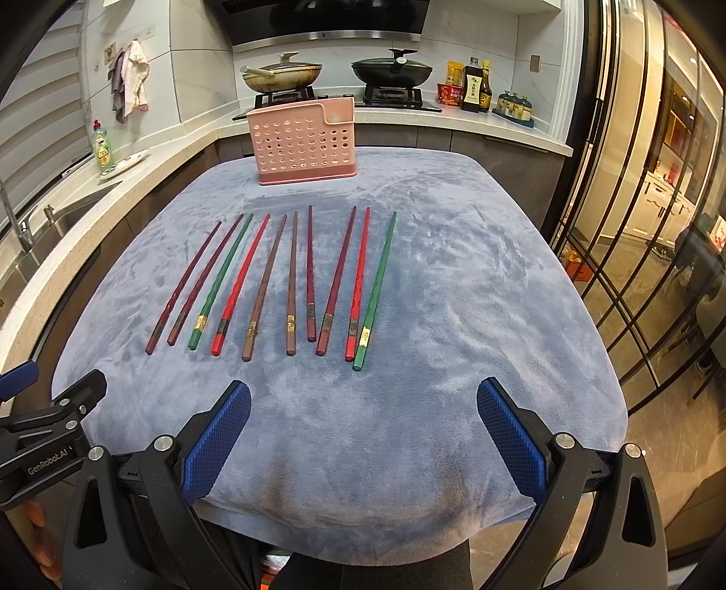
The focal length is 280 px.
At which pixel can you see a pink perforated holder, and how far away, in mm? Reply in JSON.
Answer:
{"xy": [305, 142], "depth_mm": 414}

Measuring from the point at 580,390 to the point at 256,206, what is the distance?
1.600 feet

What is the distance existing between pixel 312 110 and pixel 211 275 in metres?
0.306

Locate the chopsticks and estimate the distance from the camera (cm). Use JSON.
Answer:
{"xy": [291, 291], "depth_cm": 27.1}

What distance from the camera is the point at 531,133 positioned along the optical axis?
0.785 m

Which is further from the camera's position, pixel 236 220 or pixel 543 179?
pixel 543 179

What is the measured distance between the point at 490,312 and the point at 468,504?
0.175 m

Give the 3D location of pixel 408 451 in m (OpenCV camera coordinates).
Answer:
(0.030, 0.100, 0.173)

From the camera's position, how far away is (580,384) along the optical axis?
0.642 feet

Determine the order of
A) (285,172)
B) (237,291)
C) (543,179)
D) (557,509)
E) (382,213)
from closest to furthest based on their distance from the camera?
(557,509)
(237,291)
(382,213)
(285,172)
(543,179)

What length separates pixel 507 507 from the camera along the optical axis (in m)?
0.140

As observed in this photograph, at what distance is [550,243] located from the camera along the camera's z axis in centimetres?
111.6

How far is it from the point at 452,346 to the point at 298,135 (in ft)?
1.350

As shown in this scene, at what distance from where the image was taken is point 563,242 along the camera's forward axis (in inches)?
38.80

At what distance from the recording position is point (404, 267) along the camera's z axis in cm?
29.8

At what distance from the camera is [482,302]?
10.36 inches

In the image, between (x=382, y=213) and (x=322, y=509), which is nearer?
(x=322, y=509)

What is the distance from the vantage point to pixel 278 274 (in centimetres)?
29.5

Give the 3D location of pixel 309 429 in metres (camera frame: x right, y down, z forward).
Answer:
(-0.039, 0.089, 0.185)
